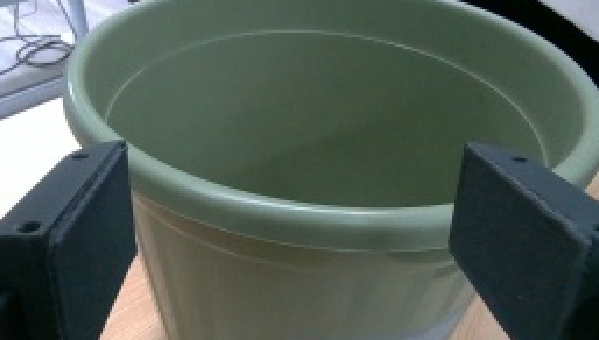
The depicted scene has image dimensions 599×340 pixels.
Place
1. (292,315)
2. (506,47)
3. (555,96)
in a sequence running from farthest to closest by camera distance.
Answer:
1. (506,47)
2. (555,96)
3. (292,315)

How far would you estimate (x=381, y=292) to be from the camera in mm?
168

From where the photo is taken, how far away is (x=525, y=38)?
0.823 ft

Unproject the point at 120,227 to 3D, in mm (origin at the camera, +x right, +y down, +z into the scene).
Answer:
(-36, 12, 99)

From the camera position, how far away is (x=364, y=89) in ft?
1.058

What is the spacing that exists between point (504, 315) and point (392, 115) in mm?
234

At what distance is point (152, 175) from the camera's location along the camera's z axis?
0.487 ft

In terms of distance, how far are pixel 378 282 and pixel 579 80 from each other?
5.01 inches

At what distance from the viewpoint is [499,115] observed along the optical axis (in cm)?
26.5

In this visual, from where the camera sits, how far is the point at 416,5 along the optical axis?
29.4 centimetres

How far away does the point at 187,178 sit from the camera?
147 mm

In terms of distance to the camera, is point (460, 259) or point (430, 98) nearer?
point (460, 259)

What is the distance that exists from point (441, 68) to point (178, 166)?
16.2 cm

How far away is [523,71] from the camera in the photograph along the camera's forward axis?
25.1cm

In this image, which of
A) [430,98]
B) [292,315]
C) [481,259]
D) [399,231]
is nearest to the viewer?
[481,259]

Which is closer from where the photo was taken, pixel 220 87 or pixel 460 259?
pixel 460 259

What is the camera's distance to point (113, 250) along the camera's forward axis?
0.095 m

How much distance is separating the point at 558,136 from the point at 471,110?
6.9 cm

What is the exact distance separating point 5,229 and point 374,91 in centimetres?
27.3

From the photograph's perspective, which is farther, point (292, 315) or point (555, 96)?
point (555, 96)

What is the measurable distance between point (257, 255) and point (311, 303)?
2.8 centimetres

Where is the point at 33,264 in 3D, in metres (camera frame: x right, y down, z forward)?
(-0.038, 0.013, 0.069)

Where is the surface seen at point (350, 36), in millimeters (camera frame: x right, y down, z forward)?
(31, -81, 313)
